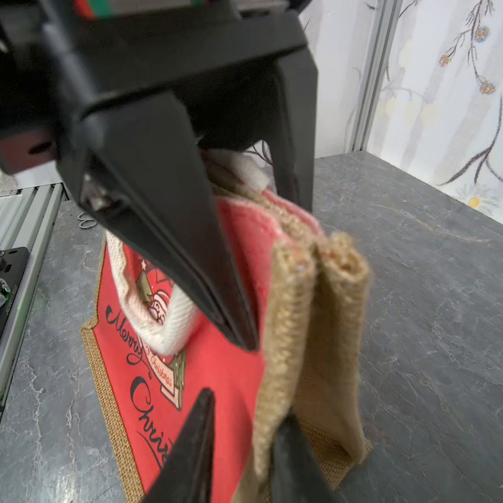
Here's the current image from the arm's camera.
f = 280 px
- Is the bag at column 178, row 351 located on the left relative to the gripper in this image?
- Yes
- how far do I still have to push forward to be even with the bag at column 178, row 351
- Approximately 1.6 in.
